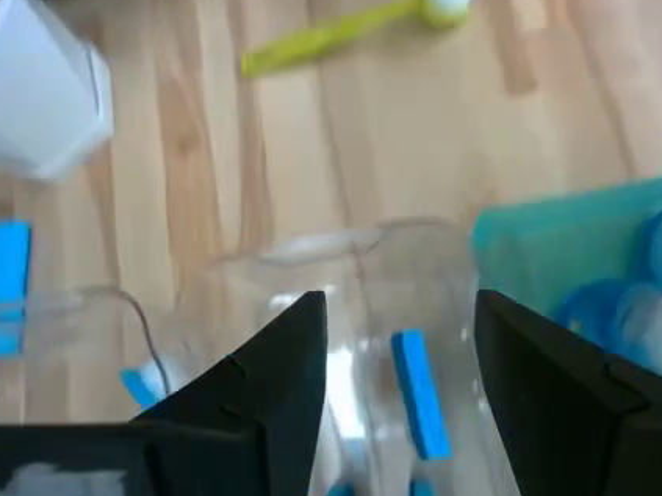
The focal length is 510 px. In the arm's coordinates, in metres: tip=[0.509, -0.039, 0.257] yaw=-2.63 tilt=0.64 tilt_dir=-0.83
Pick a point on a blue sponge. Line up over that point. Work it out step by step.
Blue sponge: at (417, 384)
Going straight down, the gripper lands at: (440, 354)
Gap right in the picture ≈ -0.010 m
Gap up in the picture ≈ -0.017 m
Picture right, in the arm's axes = (cos(yaw), sin(yaw)) = (cos(-2.63), sin(-2.63)) = (-0.872, -0.490)
Picture up, in the arm's axes = (-sin(yaw), cos(yaw)) = (0.490, -0.872)
Move = gap right × picture right + gap up × picture up = -0.010 × (-0.872, -0.490) + (-0.017) × (0.490, -0.872) = (0.000, 0.020) m
Target = tip + move = (0.509, -0.039) + (0.000, 0.020) = (0.509, -0.019) m
Distance to move = √(0.000² + 0.020²) = 0.02000 m
Lined up before the move (within 0.02 m)? 0.02000 ≥ 0.02, so no
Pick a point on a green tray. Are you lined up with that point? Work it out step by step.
Green tray: at (556, 243)
Going straight down, the gripper lands at: (440, 354)
Gap right in the picture ≈ 0.085 m
Gap up in the picture ≈ 0.078 m
Picture right, in the arm's axes = (cos(yaw), sin(yaw)) = (cos(-2.63), sin(-2.63)) = (-0.872, -0.490)
Picture up, in the arm's axes = (-sin(yaw), cos(yaw)) = (0.490, -0.872)
Move = gap right × picture right + gap up × picture up = 0.085 × (-0.872, -0.490) + 0.078 × (0.490, -0.872) = (-0.036, -0.110) m
Target = tip + move = (0.509, -0.039) + (-0.036, -0.110) = (0.473, -0.149) m
Distance to move = √((-0.036)² + (-0.110)²) = 0.116 m
Lined up (within 0.02 m)? 0.116 ≥ 0.02, so no
